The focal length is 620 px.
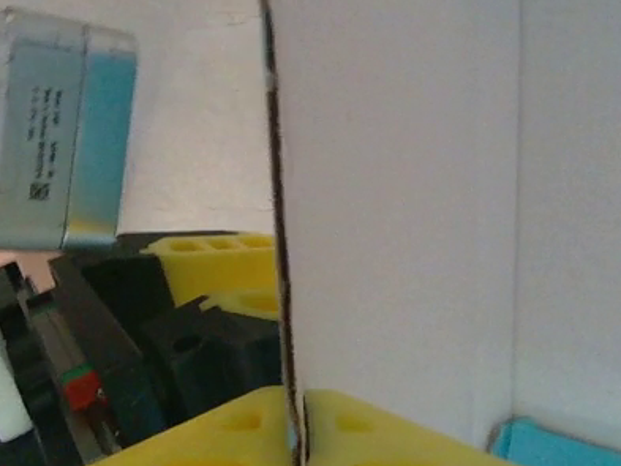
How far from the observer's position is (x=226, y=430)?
7.8cm

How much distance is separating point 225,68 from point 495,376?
165mm

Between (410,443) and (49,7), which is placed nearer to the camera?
(410,443)

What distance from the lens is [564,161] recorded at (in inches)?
8.44

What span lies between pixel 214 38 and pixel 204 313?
0.152m

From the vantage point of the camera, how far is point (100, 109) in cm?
11.4

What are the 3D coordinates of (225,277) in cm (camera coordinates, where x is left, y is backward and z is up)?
(2.4, -17.7, -1.2)

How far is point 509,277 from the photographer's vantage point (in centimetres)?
23.7

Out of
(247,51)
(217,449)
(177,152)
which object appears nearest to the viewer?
(217,449)

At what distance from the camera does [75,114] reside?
0.365ft

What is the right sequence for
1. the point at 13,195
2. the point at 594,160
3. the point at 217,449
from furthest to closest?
the point at 594,160, the point at 13,195, the point at 217,449

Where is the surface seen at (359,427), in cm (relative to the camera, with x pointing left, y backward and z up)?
(-0.6, -8.0, -2.4)

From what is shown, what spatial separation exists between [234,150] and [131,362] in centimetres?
16.4

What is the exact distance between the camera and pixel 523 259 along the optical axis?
9.20 inches

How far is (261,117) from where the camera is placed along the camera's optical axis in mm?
257

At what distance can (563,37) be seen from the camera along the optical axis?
20.0cm

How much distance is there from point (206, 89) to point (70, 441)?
17.9cm

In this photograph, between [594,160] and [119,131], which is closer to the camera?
[119,131]

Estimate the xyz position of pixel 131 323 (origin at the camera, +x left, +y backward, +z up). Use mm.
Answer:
(47, -164, -24)

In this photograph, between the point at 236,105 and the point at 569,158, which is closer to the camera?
the point at 569,158

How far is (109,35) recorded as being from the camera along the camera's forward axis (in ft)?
0.368

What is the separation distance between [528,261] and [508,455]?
0.080 meters

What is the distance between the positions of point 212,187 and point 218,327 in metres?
0.158
